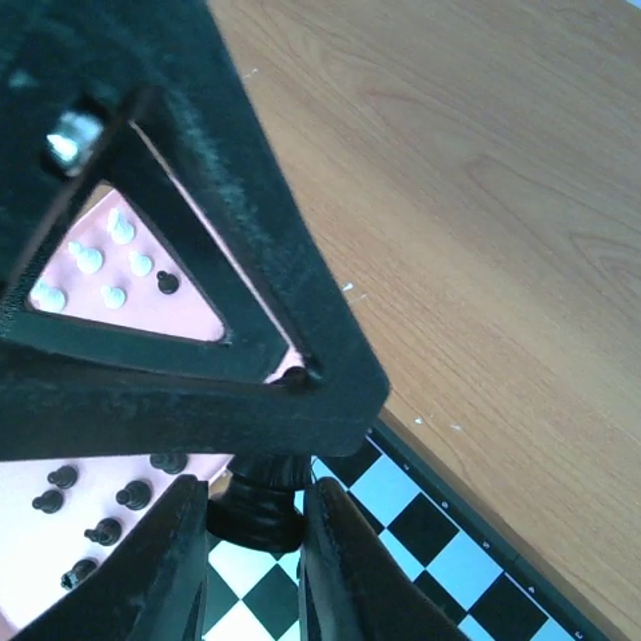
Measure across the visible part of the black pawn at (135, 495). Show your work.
Actual span ≈ 2.2 cm
Endpoints: (116, 495), (150, 495)
Apparent span = 150 - 116 = 34 px
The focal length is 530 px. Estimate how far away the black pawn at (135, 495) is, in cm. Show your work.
Depth = focal length * actual span / apparent span = 530 * 2.2 / 34 = 34.3 cm
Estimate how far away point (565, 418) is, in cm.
34.2
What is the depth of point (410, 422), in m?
0.353
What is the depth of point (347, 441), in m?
0.091
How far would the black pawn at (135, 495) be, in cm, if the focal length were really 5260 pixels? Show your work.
Depth = focal length * actual span / apparent span = 5260 * 2.2 / 34 = 340.4 cm
